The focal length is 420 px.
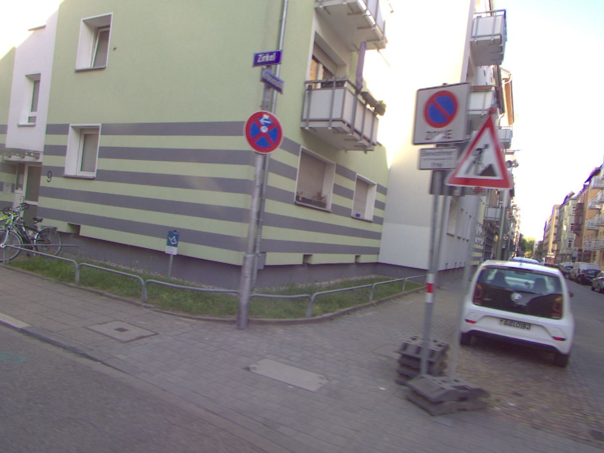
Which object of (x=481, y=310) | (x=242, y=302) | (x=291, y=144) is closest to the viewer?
(x=481, y=310)

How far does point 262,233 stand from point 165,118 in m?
3.47

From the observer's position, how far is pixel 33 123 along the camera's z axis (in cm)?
1283

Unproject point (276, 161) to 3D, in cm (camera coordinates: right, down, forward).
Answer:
(-56, -138, 920)

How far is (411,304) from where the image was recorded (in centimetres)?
1108

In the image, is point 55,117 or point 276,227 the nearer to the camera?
point 276,227

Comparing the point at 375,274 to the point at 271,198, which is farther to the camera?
the point at 375,274

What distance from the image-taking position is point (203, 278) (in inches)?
354

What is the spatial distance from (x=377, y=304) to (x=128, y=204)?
250 inches

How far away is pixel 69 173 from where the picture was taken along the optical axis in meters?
11.3

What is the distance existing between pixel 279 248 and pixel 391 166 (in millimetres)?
8561

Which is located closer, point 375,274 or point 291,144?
point 291,144

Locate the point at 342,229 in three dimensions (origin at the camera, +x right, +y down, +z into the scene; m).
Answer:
(1.27, 0.08, 13.04)

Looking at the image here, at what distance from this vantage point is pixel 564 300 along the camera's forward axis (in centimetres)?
642

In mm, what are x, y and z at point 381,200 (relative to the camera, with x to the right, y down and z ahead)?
(3058, -960, 16138)

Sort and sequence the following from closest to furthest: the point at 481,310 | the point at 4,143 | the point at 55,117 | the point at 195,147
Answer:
the point at 481,310, the point at 195,147, the point at 55,117, the point at 4,143

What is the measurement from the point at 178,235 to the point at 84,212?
3.85 m

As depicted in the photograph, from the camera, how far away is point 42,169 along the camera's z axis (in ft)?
38.3

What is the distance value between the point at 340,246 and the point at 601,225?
165 ft

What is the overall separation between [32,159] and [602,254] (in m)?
60.3

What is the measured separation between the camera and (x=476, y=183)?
4.31m

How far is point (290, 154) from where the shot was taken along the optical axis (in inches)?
383

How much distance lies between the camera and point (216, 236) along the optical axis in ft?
28.5
